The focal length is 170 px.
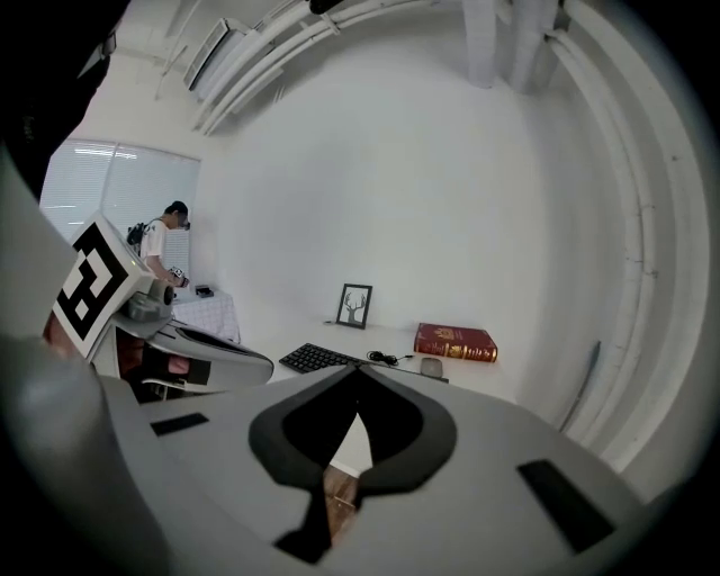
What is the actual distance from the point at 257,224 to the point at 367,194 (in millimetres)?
965

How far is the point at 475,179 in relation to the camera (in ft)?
1.77

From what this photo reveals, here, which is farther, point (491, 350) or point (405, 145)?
point (405, 145)

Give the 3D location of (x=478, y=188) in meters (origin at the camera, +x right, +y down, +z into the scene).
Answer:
(0.469, -0.381, 0.541)

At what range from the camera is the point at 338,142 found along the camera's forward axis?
803 mm

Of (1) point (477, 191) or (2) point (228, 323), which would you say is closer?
(1) point (477, 191)

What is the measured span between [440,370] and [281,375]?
1.392ft

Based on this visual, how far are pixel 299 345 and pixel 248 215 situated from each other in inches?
52.21

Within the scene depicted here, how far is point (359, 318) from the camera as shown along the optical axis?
2.486 ft

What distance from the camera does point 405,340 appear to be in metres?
0.63

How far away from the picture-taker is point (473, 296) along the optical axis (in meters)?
0.59

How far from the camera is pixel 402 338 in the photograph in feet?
2.13

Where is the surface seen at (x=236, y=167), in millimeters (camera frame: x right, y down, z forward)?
(-1352, -1281, 1385)

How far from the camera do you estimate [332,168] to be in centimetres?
83.6

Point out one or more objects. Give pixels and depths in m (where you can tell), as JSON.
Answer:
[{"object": "person", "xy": [159, 242]}, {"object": "mouse", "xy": [432, 367], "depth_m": 0.426}, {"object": "keyboard", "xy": [315, 360], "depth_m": 0.442}]

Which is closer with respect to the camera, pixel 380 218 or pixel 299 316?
pixel 380 218

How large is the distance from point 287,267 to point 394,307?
28.64 inches

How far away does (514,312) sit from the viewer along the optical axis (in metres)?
0.52
